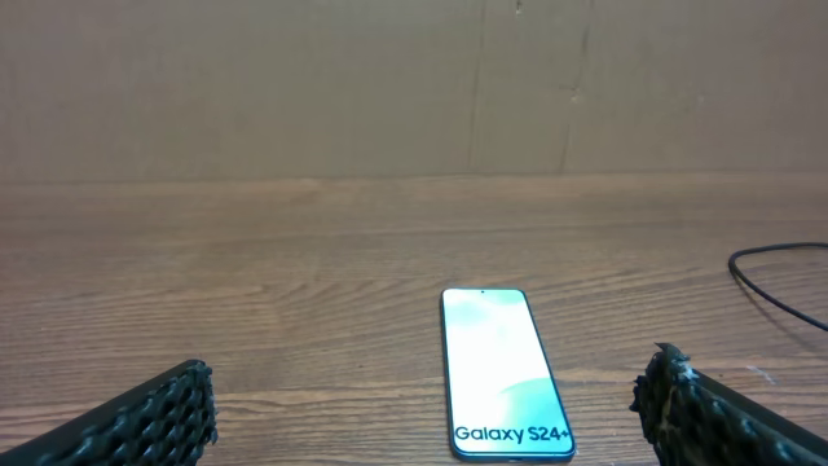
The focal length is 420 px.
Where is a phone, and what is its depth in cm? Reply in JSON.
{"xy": [507, 416], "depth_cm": 26.8}
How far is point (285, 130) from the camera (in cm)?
57.0
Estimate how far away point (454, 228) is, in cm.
48.7
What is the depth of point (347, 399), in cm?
28.5
